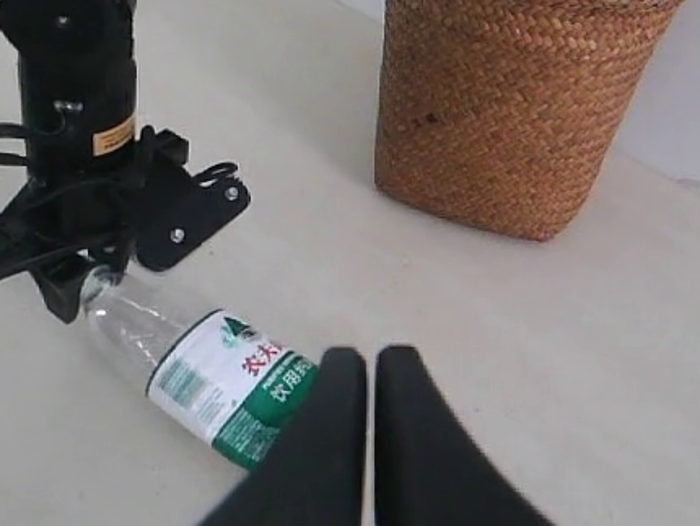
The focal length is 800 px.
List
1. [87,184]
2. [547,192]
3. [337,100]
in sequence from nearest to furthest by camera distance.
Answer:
[87,184] < [547,192] < [337,100]

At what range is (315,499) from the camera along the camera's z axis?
0.079 meters

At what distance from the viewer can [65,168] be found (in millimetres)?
419

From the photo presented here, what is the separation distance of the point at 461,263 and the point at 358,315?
0.102 m

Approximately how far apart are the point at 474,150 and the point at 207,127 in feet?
0.892

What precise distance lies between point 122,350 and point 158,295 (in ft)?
0.132

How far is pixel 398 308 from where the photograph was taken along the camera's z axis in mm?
596

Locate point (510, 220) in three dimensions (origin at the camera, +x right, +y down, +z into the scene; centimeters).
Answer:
(12.8, -3.4, 63.7)

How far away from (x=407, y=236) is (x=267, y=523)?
22.98 inches

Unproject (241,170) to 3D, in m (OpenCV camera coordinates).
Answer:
(-0.095, -0.081, 0.700)

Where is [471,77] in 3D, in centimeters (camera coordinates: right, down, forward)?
(8.6, -13.1, 55.5)

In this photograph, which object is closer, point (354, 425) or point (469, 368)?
point (354, 425)

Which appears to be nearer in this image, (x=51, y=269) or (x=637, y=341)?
(x=51, y=269)

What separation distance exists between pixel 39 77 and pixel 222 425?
0.207 meters

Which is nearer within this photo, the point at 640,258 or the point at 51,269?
the point at 51,269

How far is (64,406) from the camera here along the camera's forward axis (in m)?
0.517

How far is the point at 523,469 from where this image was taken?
0.507 metres

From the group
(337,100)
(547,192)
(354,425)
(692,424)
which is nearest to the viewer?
(354,425)

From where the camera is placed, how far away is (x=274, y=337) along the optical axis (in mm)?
569

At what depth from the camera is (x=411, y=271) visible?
626 mm

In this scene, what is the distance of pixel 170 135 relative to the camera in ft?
1.534

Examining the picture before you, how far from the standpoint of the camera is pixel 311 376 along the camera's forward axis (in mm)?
472

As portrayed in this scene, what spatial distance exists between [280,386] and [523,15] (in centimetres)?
27.8
